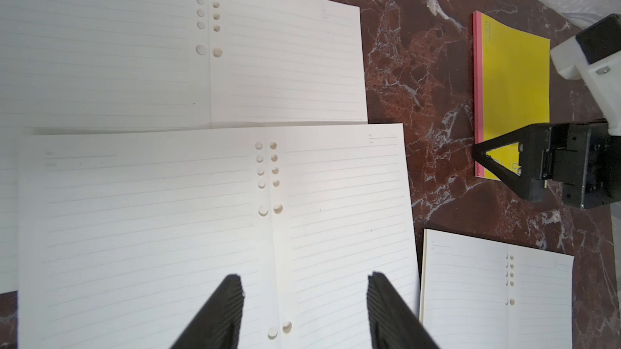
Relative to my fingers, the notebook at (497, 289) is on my right.
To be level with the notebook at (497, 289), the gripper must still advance 131 mm.
